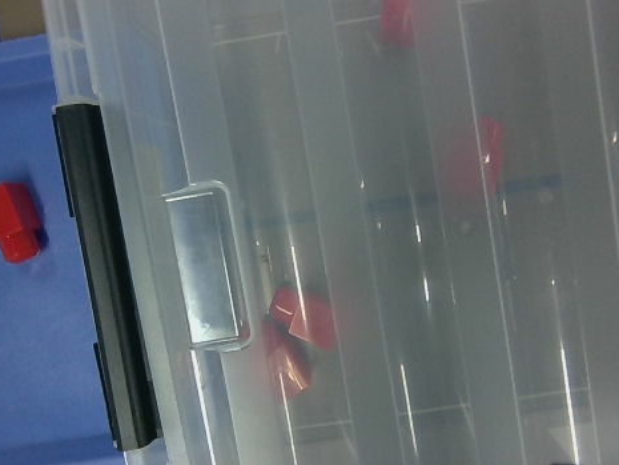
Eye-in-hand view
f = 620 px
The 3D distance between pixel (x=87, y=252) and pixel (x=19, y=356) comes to 24.0 cm.
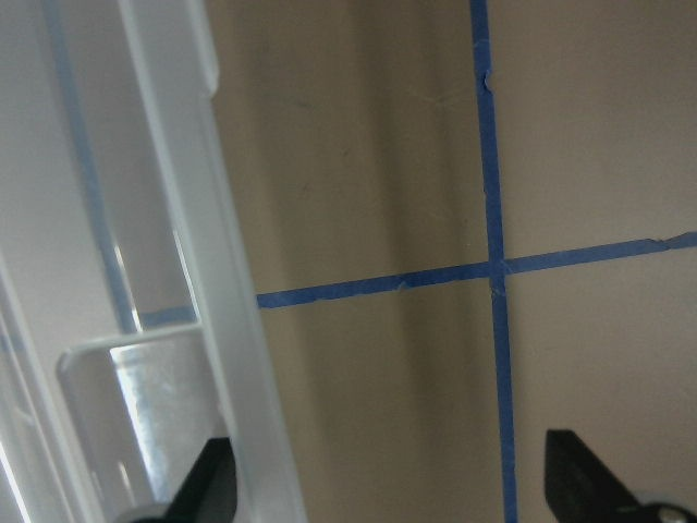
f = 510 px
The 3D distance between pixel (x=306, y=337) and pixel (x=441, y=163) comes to 13.7 cm.
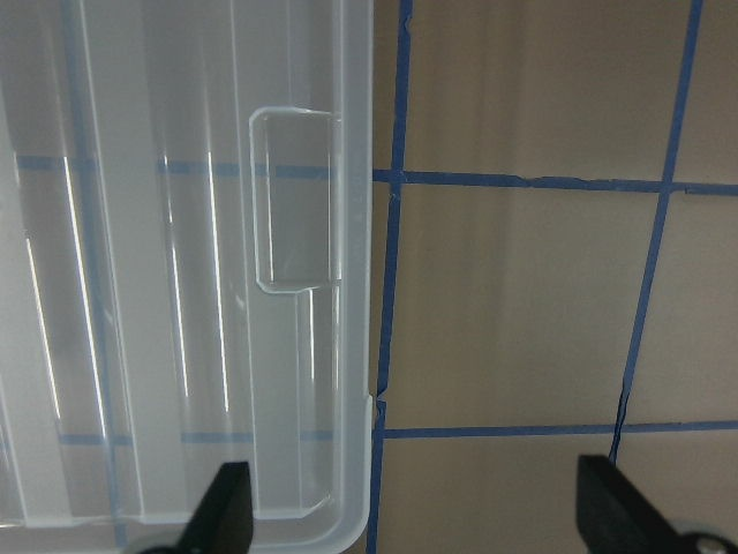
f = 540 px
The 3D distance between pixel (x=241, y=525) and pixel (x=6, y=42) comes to 40.5 cm.
